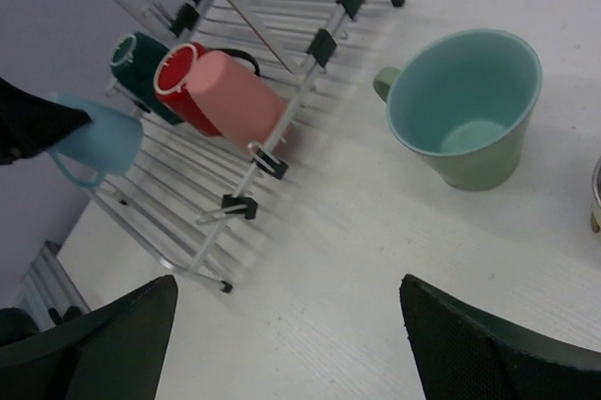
Q1. If a tool sits on the right side of the red cup at column 169, row 77 in the camera's view and pushes it sideways, will the red cup at column 169, row 77 move away from the gripper?
A1. Yes.

Q2. In a mirror-image copy of this photo, is the dark green mug at column 137, row 54 to the right or left of the light blue mug at column 459, row 101?
A2. Right.

Q3. Relative to the red cup at column 169, row 77, is the camera's pointing error a leftward one?
A3. No.

Q4. If a robot asked for the rightmost of the dark green mug at column 137, row 54 and the pink cup at column 243, row 106 picked the dark green mug at column 137, row 54, did it make a mistake?
A4. Yes.

Q5. If the photo were rotated 180 degrees, which side of the light blue mug at column 459, row 101 would the pink cup at column 243, row 106 be on, left or right?
A5. Right.

